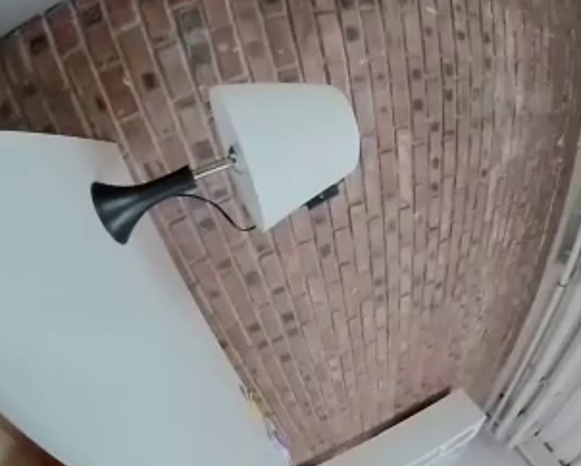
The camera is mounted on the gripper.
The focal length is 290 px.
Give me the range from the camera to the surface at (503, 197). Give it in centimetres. about 109.2 centimetres
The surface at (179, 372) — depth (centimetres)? about 42.8 centimetres
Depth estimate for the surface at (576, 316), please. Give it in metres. about 1.269 metres
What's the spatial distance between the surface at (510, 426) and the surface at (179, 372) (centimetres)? about 304.5 centimetres
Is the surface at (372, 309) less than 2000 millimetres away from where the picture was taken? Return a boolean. true
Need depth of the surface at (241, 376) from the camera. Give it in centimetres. about 98.3 centimetres
